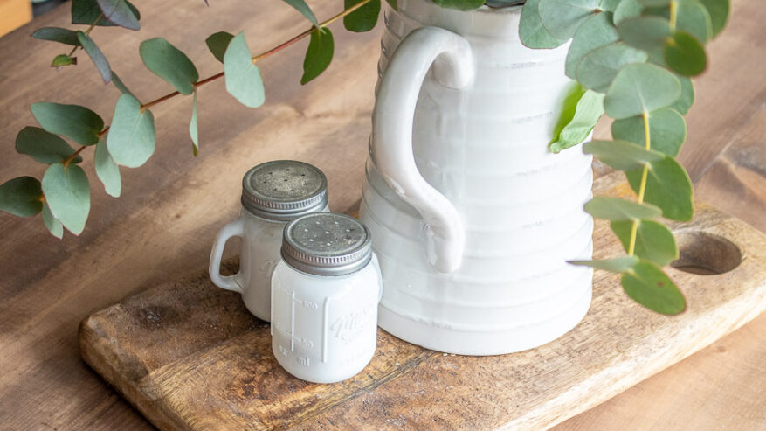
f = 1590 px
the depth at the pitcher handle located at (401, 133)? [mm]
About 728mm.
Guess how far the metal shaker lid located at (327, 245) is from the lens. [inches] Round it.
About 30in.
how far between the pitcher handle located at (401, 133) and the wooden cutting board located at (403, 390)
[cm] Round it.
About 15cm.
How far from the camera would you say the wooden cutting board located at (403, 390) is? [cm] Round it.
About 81cm.
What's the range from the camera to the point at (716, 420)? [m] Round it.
About 0.85m.
